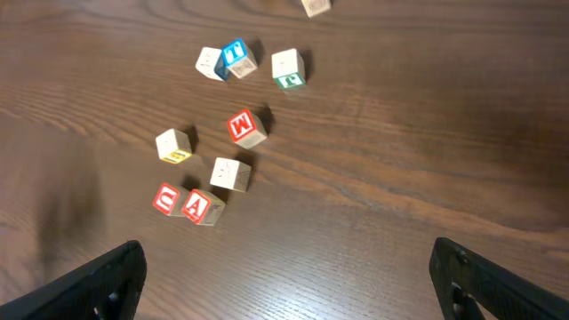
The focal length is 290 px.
The estimated depth of the dragonfly-marked cube near [237, 56] from the camera is 0.345 m.
The left-right offset of the red-faced block near [171, 196] with respect to the end effector is 0.130 m left.
The end effector points straight at the green-marked cube near [287, 61] after shifting 0.004 m right and 0.037 m up.
